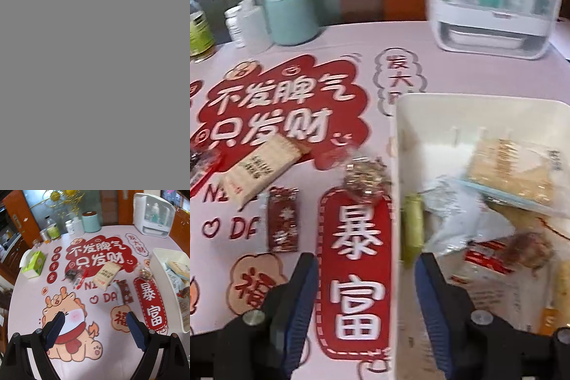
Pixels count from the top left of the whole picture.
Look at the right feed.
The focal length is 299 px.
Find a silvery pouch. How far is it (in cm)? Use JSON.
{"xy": [451, 218], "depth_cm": 27.0}
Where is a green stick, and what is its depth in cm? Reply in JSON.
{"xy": [412, 233], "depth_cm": 29.1}
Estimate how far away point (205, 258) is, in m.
0.34
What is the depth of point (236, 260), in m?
0.33
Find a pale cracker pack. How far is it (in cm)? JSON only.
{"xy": [509, 164], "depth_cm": 29.8}
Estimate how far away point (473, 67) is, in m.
0.52
